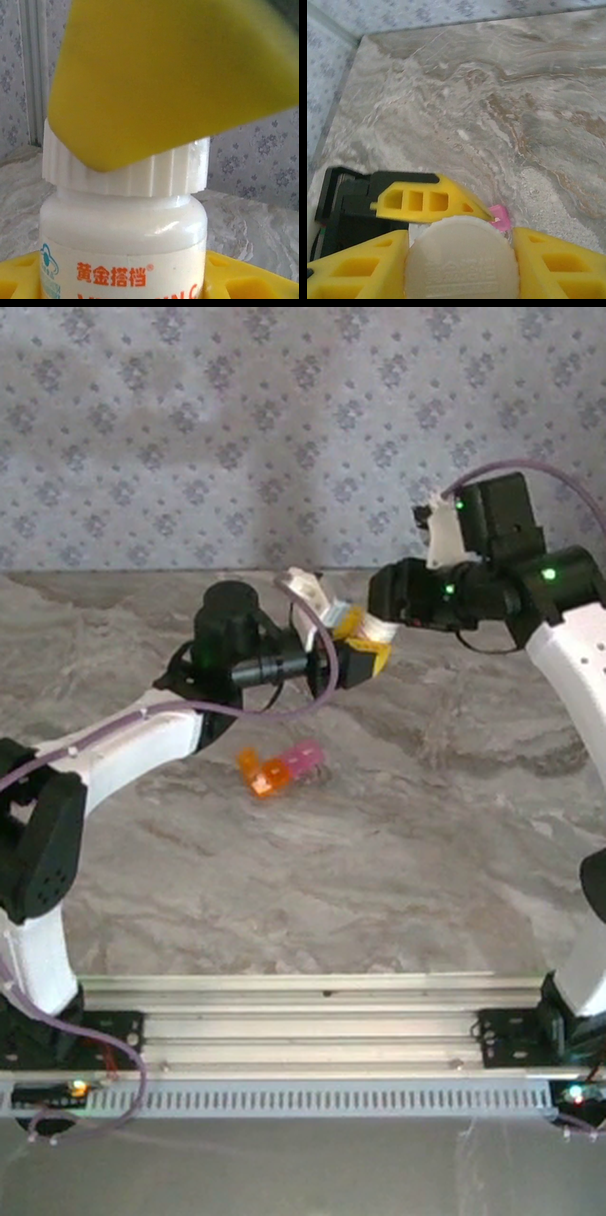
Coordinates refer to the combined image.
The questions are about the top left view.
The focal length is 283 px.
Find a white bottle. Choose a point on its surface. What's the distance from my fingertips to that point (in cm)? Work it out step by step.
Where the fingertips would meet: at (119, 265), depth ≈ 9.3 cm
White bottle: at (123, 234), depth ≈ 5.7 cm
Ahead = object depth − fingertip depth = 5.7 − 9.3 = -3.6 cm
Right of the fingertips ≈ 0.0 cm
Down from the fingertips ≈ -2.0 cm
Distance = √(ahead² + right² + down²) = √((-3.6)² + 0.0² + (-2.0)²) = 4.1 cm
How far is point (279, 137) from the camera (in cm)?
57.1
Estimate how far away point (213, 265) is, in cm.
8.1
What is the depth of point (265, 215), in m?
0.540
